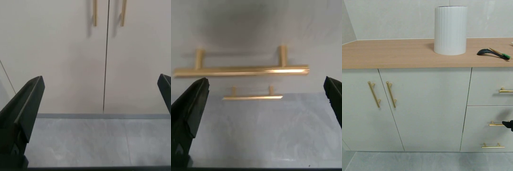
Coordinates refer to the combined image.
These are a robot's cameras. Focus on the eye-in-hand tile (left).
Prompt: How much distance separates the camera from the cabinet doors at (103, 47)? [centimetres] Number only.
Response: 56.2

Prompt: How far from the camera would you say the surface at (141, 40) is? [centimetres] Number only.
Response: 53.3

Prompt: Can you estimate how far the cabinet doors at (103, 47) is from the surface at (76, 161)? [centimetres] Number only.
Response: 54.9

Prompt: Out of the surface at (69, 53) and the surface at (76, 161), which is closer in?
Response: surface at (69, 53)

